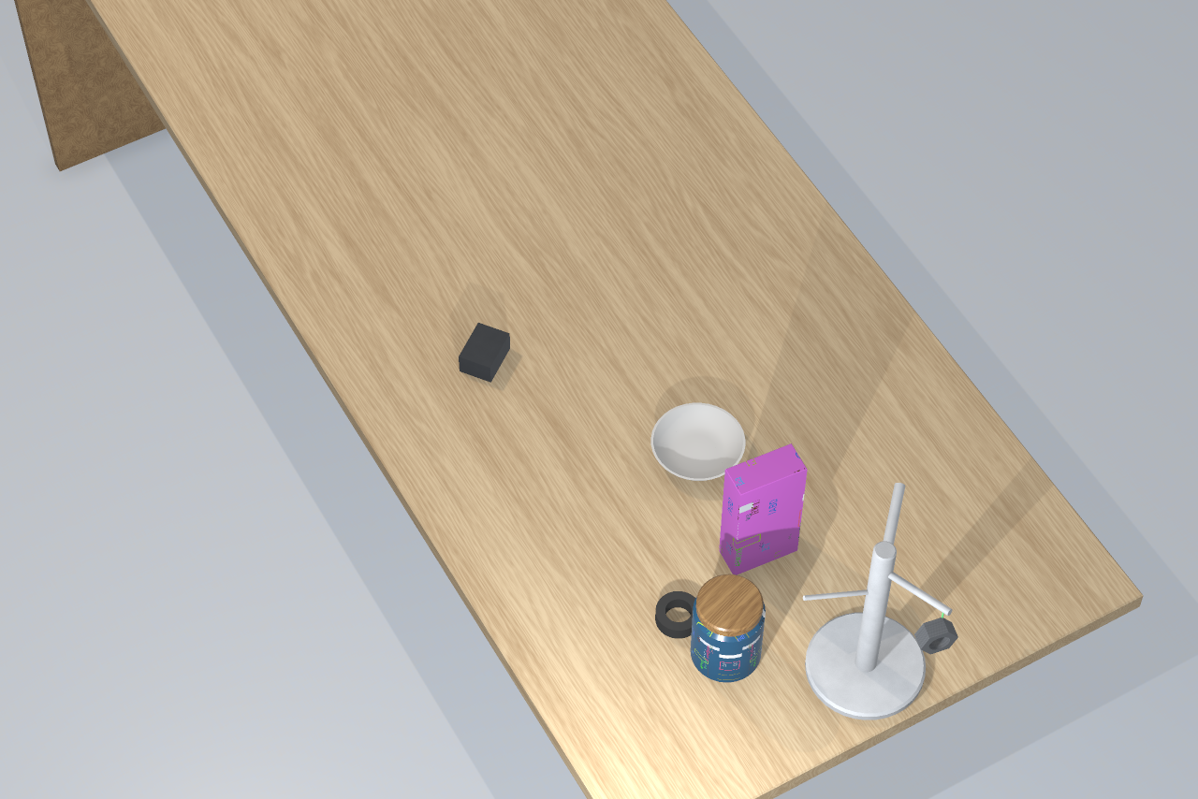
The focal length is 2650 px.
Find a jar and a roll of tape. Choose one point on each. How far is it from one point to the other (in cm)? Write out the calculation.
Jar: at (727, 628), depth ≈ 304.9 cm
Roll of tape: at (670, 603), depth ≈ 319.3 cm
Gap in the image plane ≈ 6.4 cm
Depth gap = 319.3 − 304.9 = 14.4 cm
Total distance = √(gap in the image plane² + depth gap²) = √(6.4² + 14.4²) = 15.8 cm
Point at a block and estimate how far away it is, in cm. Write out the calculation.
Location: (484, 352)
Opposite edges: (471, 374), (497, 329)
Apparent size = √((497 − 471)² + (374 − 329)²) = 52 px
Real size ≈ 6.7 cm
Distance from the camera = focal length × real size ÷ apparent size = 2650 × 6.7 ÷ 52 = 341.4 cm
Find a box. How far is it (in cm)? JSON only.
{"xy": [762, 509], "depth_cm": 313.3}
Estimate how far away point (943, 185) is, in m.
4.638
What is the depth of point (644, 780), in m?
3.070
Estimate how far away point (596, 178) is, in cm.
359.6
